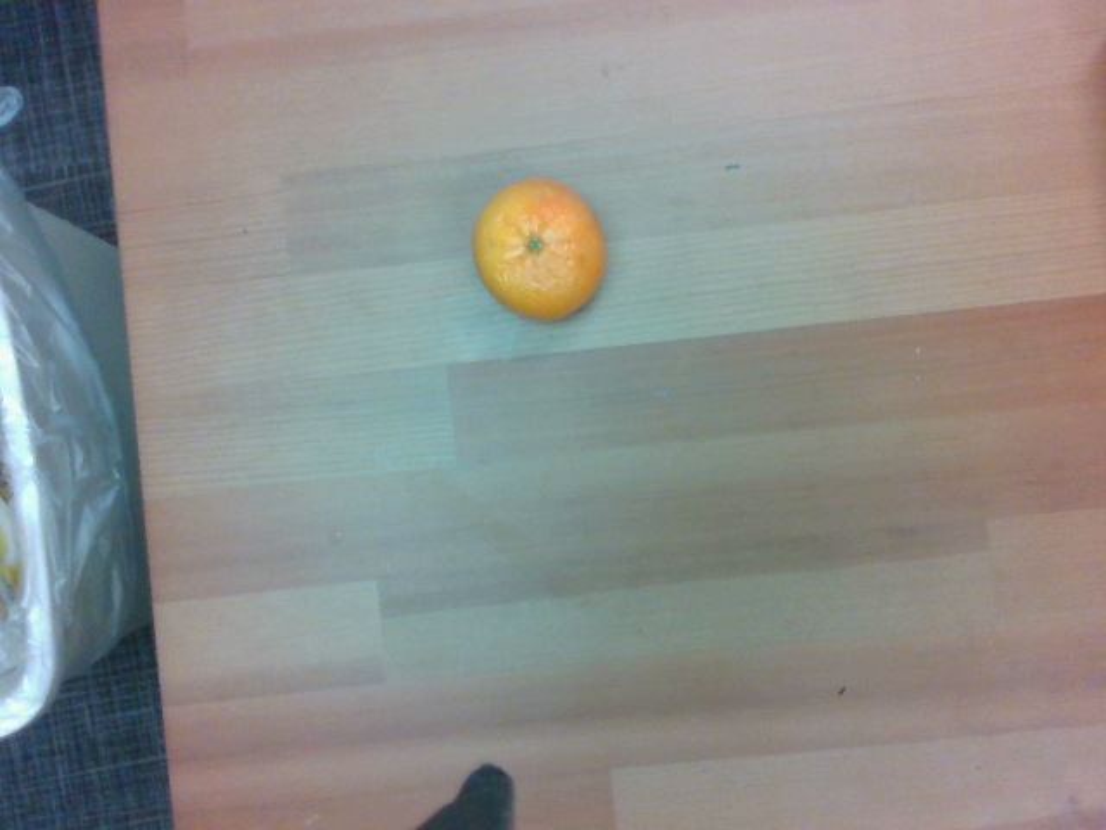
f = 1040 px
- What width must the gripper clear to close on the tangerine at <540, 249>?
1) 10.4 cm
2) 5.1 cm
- 2) 5.1 cm
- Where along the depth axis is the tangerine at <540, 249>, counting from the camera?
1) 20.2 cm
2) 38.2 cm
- 2) 38.2 cm
